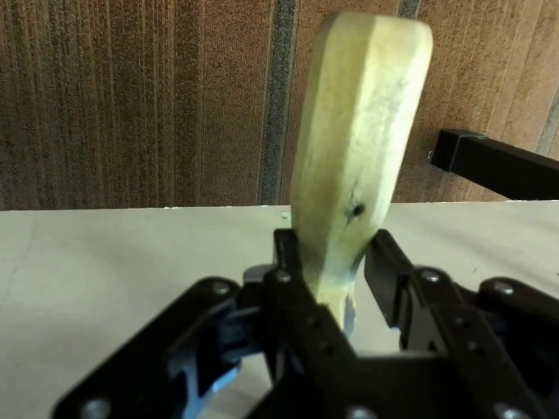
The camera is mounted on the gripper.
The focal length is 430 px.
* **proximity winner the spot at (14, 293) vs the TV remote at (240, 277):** Can't see any TV remote
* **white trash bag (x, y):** Not in the image
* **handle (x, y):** (359, 134)
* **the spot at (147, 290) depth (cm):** 29
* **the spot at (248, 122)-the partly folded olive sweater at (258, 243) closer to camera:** No partly folded olive sweater in this image
